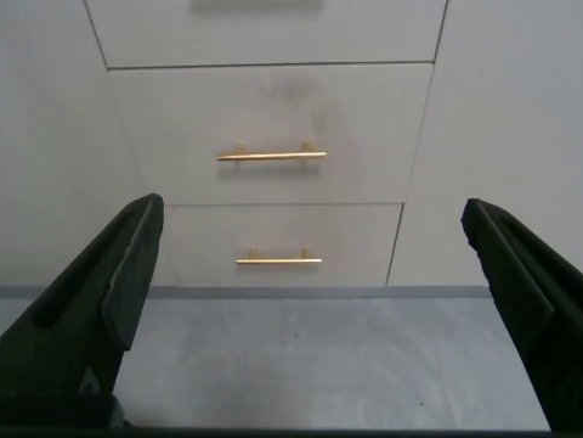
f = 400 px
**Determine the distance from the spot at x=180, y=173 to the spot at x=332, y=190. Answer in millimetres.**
about 220 millimetres

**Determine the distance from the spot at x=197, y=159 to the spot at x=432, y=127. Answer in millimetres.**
about 316 millimetres

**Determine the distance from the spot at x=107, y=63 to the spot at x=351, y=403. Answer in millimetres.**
about 635 millimetres

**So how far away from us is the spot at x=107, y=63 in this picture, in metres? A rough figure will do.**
about 0.46 metres

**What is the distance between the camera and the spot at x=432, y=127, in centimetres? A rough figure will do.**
about 51 centimetres

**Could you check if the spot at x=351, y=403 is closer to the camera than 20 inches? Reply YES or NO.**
NO

